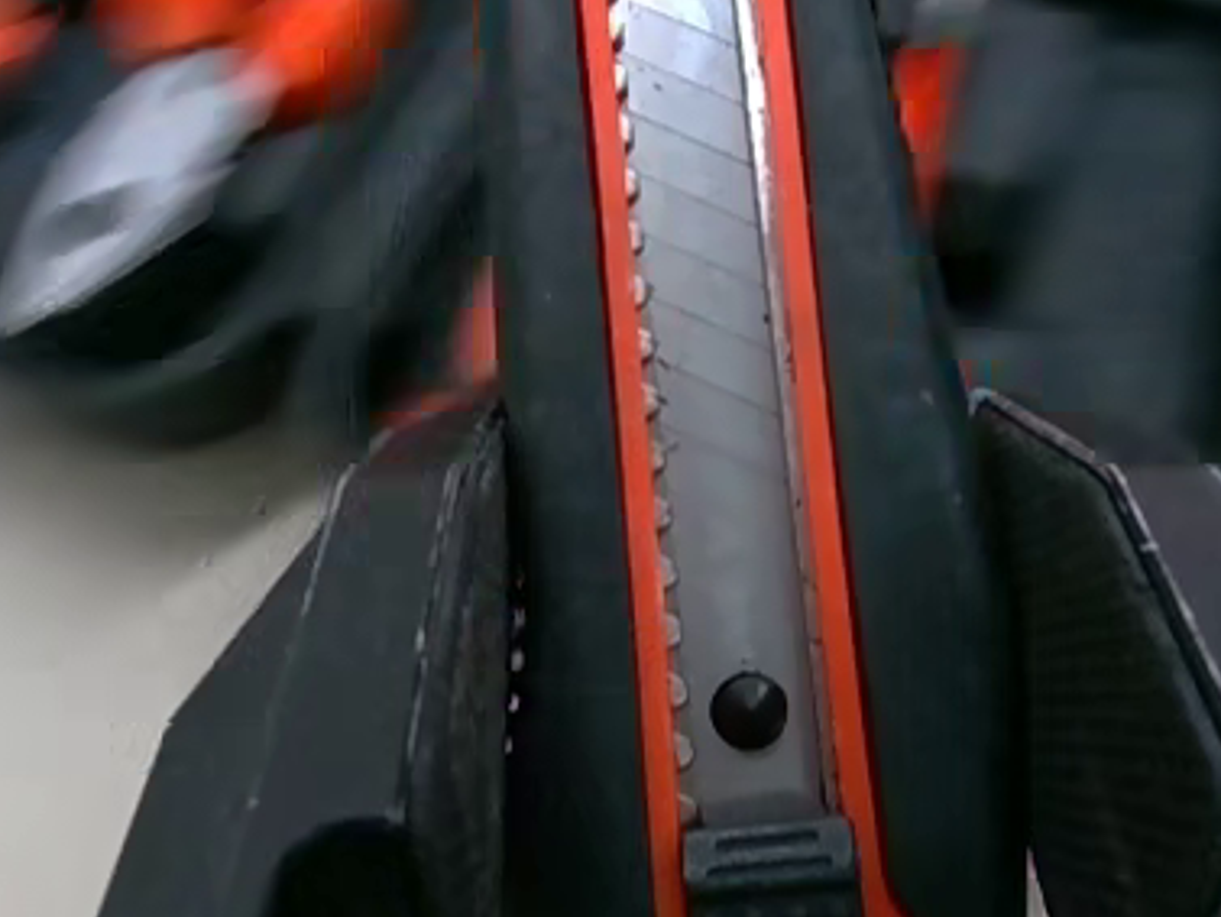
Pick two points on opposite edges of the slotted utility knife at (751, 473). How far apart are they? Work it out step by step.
True span: about 3.0 cm
Endpoints: (512, 471), (975, 475)
Apparent span = sqrt((975 - 512)^2 + (475 - 471)^2) = 463 px
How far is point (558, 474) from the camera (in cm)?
8.4
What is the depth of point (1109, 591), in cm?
6.6
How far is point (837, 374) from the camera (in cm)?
8.5
